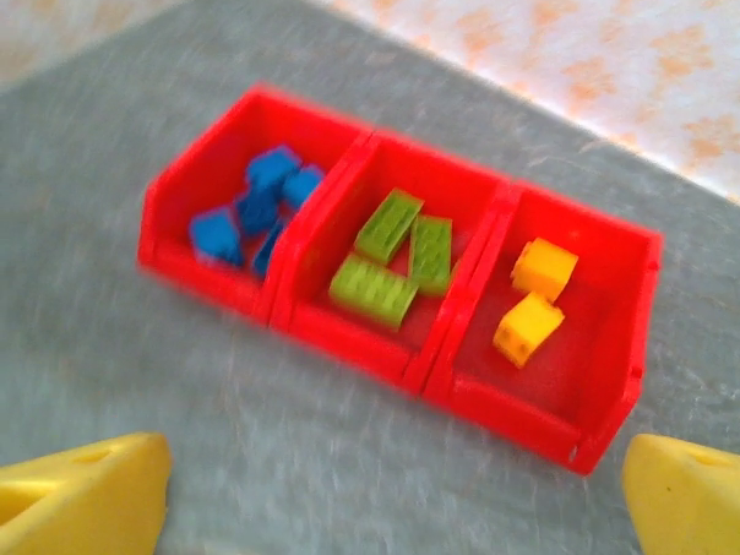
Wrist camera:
Assuming x increases rightward, does the orange-yellow brick located at (545, 265) have a smaller x-coordinate than the image's centre pixel?
Answer:
No.
If the wrist rolled 180 degrees so the camera is upside down, would the lime green studded plastic brick located at (369, 289) show up to the left or right of the orange-yellow brick located at (545, 265)?
Answer:
Right.
